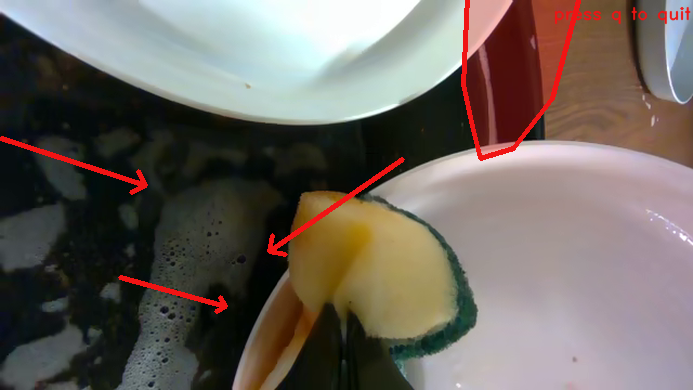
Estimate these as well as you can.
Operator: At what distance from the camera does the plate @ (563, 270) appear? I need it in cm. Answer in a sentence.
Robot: Its depth is about 12 cm.
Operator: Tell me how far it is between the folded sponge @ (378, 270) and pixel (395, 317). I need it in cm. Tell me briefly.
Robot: Around 1 cm.
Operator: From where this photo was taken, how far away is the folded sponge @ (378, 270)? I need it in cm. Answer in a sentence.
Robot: That's 8 cm.
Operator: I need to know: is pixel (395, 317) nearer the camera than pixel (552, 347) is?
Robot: yep
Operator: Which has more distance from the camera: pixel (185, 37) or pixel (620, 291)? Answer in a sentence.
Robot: Pixel (620, 291) sits farther back.
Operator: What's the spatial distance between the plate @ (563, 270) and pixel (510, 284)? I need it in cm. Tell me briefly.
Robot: About 2 cm apart.
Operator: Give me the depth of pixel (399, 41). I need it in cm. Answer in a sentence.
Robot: It's about 12 cm away.
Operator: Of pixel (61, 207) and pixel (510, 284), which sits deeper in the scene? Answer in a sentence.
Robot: I think pixel (510, 284).
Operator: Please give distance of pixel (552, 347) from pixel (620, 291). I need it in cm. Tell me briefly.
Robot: Around 3 cm.
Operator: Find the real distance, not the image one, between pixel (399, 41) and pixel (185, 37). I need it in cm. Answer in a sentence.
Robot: They're about 7 cm apart.
